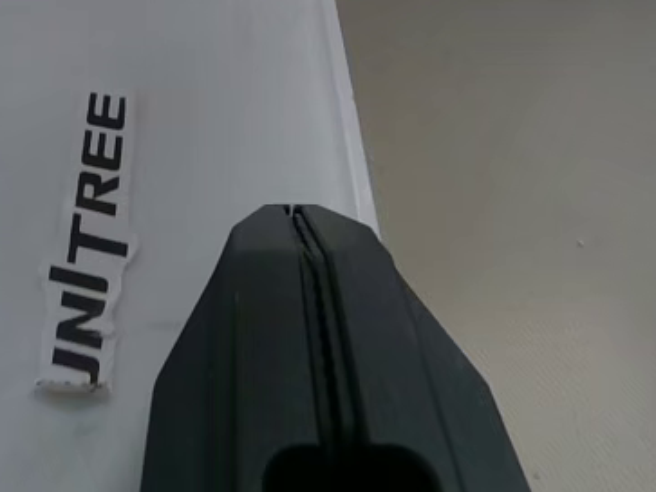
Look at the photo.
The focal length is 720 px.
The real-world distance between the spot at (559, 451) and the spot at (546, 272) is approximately 3.2 centimeters.
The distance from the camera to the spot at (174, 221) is 10.9 centimeters.
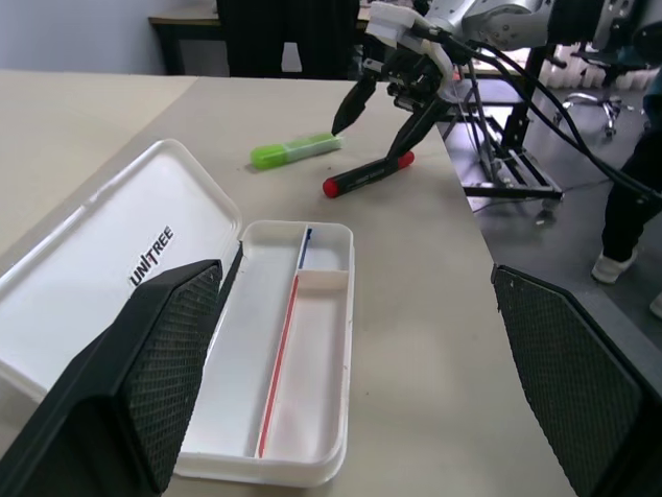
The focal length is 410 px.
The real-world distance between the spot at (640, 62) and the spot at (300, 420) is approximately 39.5 centimeters.
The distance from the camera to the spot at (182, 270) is 8.7 centimeters.
